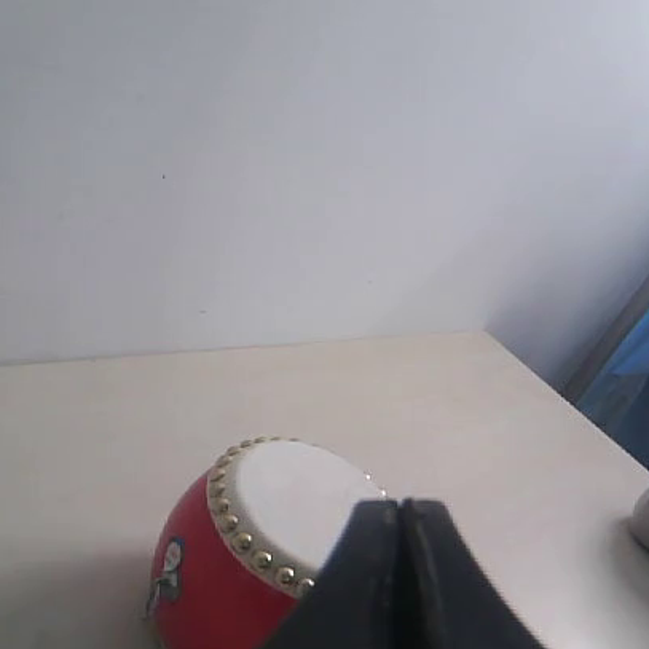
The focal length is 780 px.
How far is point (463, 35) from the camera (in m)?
0.670
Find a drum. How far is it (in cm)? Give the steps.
Position in the image: (251, 534)
Edges: (161, 639), (326, 451)
Size in the image = sqrt((326 - 161)^2 + (639 - 451)^2) = 250 px
Physical size: about 13.6 cm
Distance = focal length * physical size / size in the image = 780 * 13.6 / 250 = 42.4 cm
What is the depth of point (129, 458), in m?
0.549
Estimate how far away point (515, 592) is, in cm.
64.2
